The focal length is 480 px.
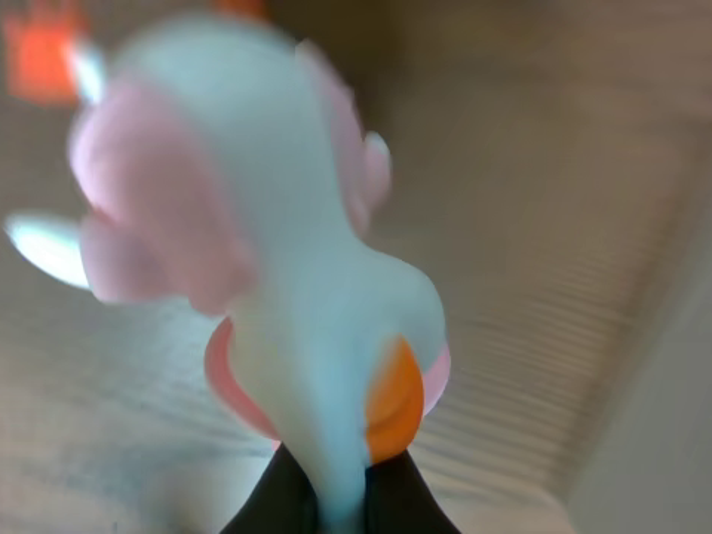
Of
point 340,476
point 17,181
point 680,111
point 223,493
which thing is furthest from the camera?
point 223,493

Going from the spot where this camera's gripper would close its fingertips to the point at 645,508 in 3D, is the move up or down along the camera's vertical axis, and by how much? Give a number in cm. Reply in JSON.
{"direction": "down", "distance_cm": 6.5}

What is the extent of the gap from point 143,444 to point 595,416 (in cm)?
21.2

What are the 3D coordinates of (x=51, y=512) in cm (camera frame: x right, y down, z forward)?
(-14.5, 11.7, 22.0)

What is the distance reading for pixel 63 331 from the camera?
0.646ft

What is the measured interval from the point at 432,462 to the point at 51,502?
18.2 cm

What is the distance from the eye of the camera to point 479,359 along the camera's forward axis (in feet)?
0.724

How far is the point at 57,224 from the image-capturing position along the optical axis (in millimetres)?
184

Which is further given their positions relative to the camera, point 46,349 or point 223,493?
point 223,493

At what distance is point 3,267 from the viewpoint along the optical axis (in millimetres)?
187

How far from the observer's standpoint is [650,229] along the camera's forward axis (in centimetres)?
21.2

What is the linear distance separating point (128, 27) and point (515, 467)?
0.255 meters

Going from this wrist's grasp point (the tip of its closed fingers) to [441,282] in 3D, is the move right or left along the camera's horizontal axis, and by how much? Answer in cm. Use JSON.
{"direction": "right", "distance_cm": 4.2}

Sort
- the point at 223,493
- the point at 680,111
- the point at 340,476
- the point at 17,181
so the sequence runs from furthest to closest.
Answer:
the point at 223,493 → the point at 680,111 → the point at 17,181 → the point at 340,476

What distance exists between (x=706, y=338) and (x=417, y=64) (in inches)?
6.23

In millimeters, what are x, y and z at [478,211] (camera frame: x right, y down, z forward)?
(50, -23, 201)

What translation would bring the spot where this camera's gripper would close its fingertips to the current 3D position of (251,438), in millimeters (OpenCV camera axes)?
(-43, 45, 125)

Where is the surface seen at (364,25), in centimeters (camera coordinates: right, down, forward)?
(0.3, -8.9, 17.7)

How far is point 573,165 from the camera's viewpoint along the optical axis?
200 mm

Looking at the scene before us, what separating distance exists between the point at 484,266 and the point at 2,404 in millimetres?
219

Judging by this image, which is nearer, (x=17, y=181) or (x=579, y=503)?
(x=17, y=181)

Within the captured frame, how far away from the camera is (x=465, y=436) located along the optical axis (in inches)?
9.11

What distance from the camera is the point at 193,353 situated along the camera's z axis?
205 mm

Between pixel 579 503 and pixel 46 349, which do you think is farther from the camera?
pixel 579 503

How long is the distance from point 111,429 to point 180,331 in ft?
0.193

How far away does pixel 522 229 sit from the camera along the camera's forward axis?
0.206 meters

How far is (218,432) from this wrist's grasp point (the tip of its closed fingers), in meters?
0.141
